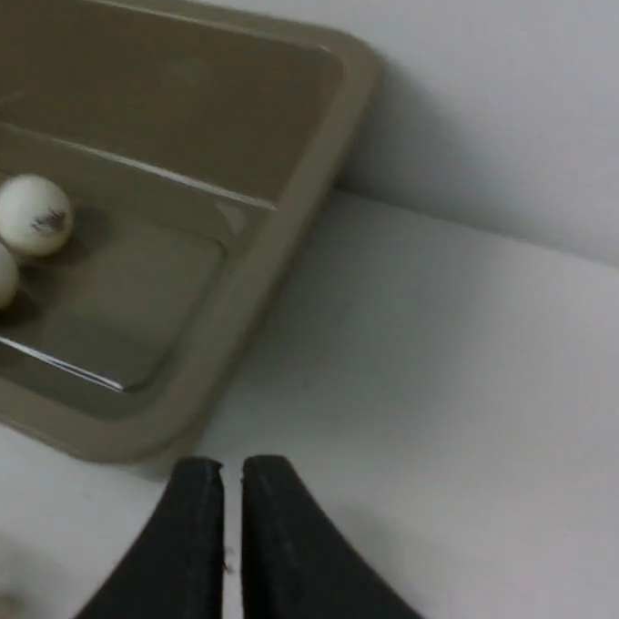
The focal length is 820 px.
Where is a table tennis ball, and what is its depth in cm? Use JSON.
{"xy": [28, 206], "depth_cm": 42.2}
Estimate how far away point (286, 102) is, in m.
0.402
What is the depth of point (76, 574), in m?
0.340
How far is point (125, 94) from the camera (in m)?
0.453
